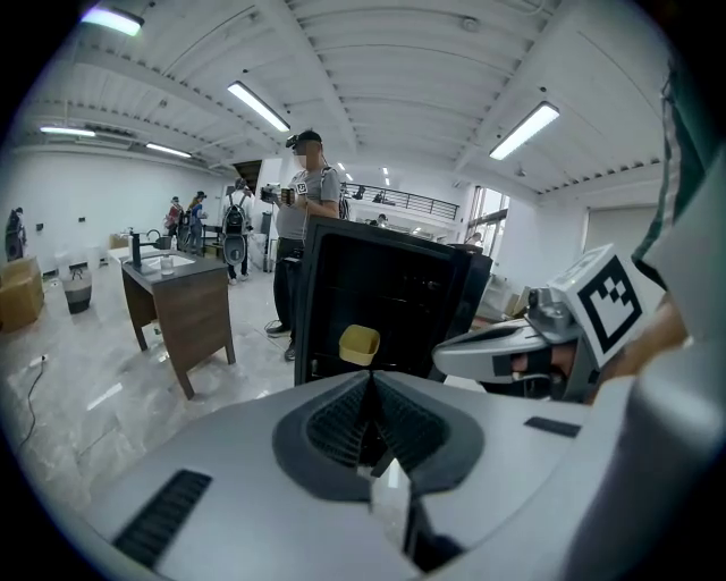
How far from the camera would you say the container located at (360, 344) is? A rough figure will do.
~58 cm.

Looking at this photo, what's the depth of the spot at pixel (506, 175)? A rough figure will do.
~234 cm.

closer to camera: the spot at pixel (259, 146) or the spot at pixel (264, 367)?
The spot at pixel (264, 367).

